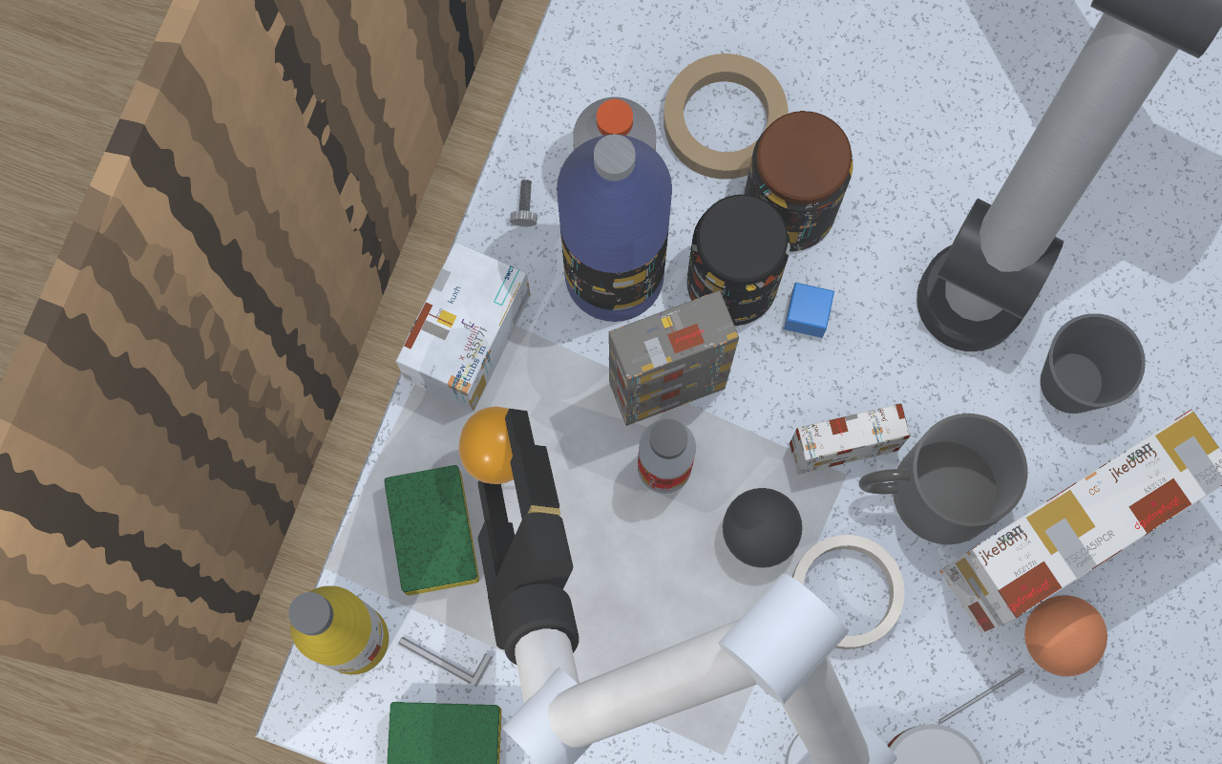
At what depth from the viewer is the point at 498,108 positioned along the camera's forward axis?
99.37 inches

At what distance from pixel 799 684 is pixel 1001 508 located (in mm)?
473

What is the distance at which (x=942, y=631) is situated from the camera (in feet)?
5.096

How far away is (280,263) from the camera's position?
1.927m

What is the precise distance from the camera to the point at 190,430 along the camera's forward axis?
182.2 centimetres

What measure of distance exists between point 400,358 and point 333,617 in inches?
10.47

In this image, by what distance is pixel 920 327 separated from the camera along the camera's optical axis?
1611 millimetres

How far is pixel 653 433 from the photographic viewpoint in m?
1.455

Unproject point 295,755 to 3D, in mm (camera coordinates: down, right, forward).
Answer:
(475, -401, 2334)

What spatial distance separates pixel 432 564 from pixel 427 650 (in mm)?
75

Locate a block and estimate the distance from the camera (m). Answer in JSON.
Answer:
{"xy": [809, 309], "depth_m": 1.579}

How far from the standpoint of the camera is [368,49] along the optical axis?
77.73 inches

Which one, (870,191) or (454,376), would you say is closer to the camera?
(454,376)

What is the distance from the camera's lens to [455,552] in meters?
1.535

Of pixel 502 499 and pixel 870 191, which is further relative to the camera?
pixel 870 191

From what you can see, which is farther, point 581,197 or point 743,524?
point 743,524

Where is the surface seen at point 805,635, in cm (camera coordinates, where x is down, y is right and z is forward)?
(15.1, 11.6, 109.4)

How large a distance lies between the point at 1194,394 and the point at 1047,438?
5.34 inches
